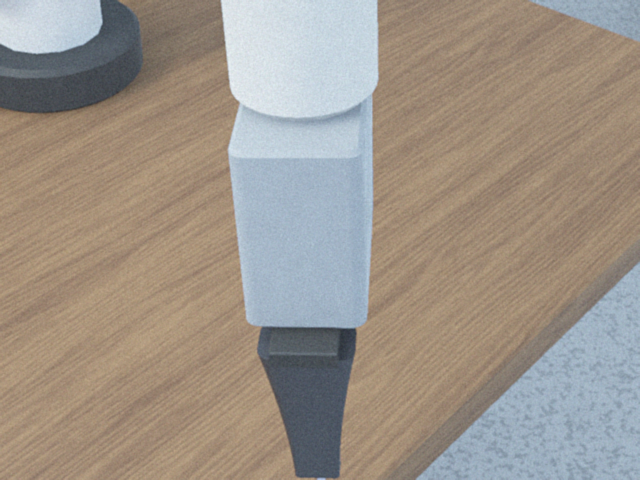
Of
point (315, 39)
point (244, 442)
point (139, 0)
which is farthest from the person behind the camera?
point (139, 0)

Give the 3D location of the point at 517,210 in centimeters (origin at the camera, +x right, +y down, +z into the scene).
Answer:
(12.5, -1.9, 67.8)

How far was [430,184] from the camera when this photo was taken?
0.70 metres

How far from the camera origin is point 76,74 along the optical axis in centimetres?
74.3

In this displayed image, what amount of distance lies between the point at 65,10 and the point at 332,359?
51.0 centimetres

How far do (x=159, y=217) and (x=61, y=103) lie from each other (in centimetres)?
14.2

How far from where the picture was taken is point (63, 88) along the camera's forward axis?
0.74 metres

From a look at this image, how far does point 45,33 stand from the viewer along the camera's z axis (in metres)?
0.75

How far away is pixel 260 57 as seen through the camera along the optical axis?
27.7cm

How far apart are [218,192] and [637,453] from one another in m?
1.23

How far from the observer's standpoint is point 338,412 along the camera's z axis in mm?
331

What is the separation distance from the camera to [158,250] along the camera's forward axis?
2.112ft

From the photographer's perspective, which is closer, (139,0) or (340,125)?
(340,125)

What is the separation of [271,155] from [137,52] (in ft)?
1.76

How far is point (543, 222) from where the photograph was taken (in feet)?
2.19

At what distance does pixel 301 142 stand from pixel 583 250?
405mm

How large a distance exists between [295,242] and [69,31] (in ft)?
1.68

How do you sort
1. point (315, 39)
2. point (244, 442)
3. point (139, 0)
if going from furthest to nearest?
point (139, 0), point (244, 442), point (315, 39)

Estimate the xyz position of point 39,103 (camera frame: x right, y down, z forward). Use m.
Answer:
(-0.196, -0.095, 0.749)

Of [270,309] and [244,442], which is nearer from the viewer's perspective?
[270,309]

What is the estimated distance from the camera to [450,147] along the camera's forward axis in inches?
28.81

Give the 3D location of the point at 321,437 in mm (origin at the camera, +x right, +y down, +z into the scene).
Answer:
(0, 63, 341)

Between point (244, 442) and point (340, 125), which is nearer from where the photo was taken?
point (340, 125)
